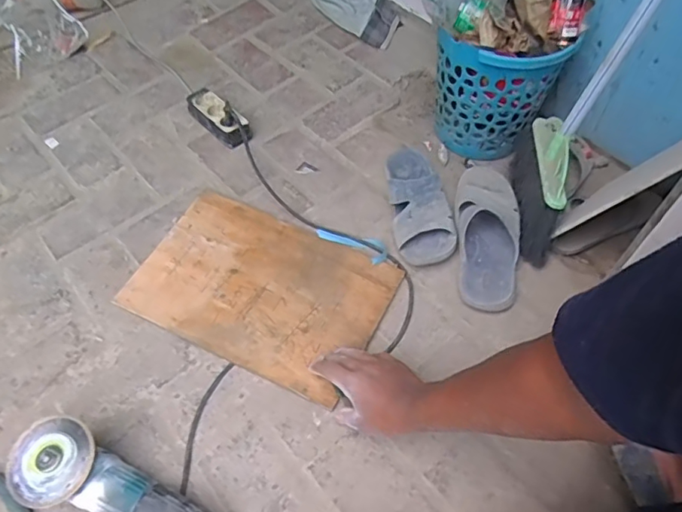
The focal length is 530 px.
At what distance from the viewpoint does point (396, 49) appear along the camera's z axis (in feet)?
3.887

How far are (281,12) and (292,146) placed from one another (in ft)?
1.519

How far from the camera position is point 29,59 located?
1.250 m

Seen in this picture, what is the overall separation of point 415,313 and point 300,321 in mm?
180

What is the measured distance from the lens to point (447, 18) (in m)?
0.886

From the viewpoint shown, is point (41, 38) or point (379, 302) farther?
point (41, 38)

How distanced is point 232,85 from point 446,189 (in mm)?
544

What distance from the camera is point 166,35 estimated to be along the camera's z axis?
129.8cm

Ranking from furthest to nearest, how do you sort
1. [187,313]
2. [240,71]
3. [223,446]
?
[240,71], [187,313], [223,446]

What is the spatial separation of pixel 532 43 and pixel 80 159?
87.5cm

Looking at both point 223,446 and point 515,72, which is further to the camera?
point 515,72

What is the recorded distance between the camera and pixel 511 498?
0.662m

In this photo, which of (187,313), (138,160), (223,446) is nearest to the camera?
(223,446)

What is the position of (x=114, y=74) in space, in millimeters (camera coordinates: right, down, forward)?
(-512, -410, 1194)

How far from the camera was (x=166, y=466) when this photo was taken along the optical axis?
720 mm

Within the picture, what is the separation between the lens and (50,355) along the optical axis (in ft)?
2.709

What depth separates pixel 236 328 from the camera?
0.814 meters

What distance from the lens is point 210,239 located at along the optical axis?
0.902 m

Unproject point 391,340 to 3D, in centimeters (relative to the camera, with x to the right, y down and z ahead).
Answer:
(7.7, 13.1, 81.3)

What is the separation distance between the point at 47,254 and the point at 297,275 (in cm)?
45.3

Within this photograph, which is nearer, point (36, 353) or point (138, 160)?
point (36, 353)

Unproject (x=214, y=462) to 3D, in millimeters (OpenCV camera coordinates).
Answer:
(-172, 282, 720)

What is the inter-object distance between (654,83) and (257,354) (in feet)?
2.664
